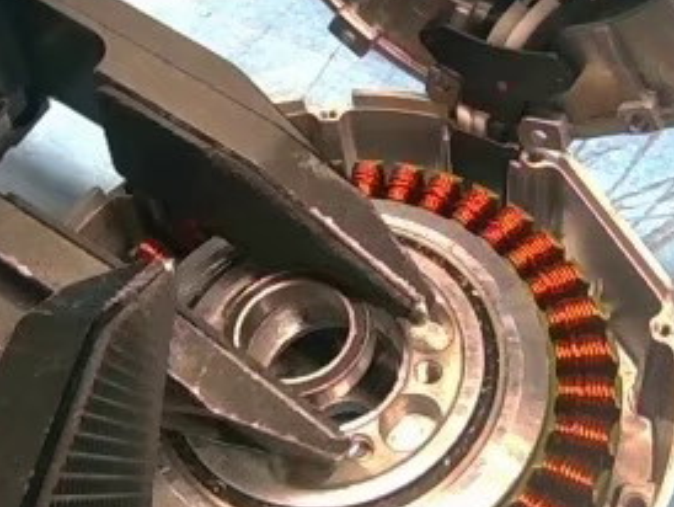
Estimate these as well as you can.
farther object (point (384, 476) | point (453, 89))	point (453, 89)
point (495, 225) camera range	14.7 cm
point (623, 60) distance from viewpoint	12.7 cm
point (613, 365) depth (from camera)	13.4 cm
depth to point (254, 102)	12.9 cm
real distance point (478, 274) to point (453, 89)	2.9 cm
